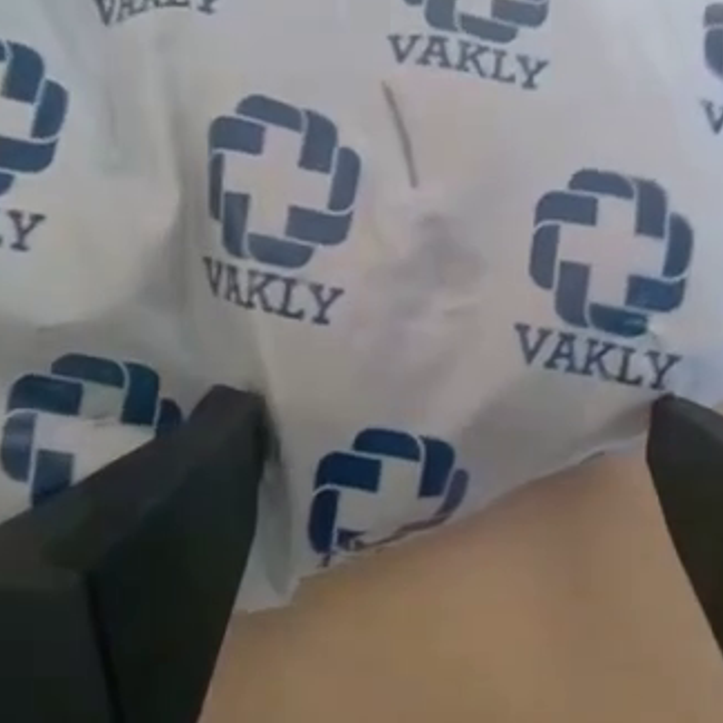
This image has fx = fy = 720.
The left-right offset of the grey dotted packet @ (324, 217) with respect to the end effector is 2.0cm to the left.
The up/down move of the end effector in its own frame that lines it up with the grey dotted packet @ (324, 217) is 3.4cm up.
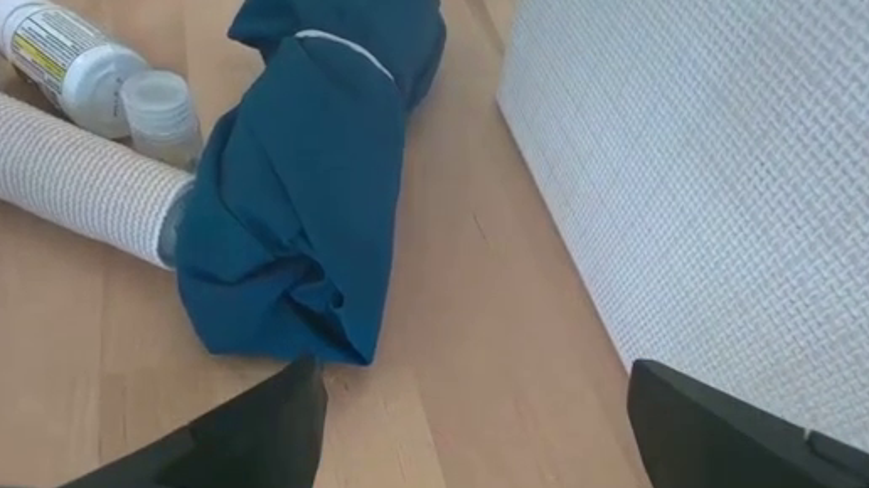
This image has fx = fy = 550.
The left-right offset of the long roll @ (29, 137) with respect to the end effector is 19.5cm to the left.
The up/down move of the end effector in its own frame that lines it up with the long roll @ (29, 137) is 4.1cm up.
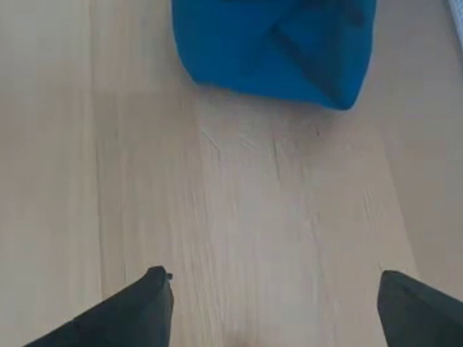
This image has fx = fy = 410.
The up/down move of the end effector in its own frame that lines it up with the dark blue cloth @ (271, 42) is 6.8cm up.
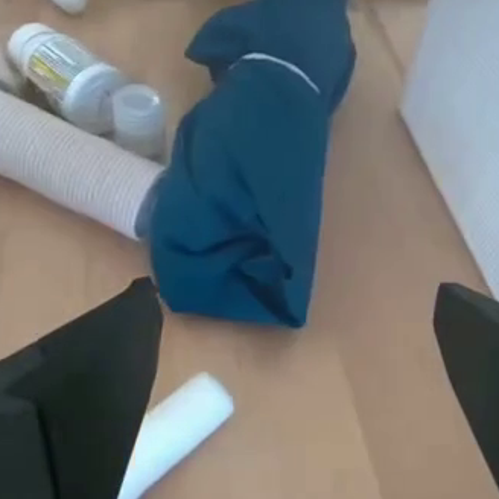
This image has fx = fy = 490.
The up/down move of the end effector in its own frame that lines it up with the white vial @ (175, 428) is 10.9cm down.
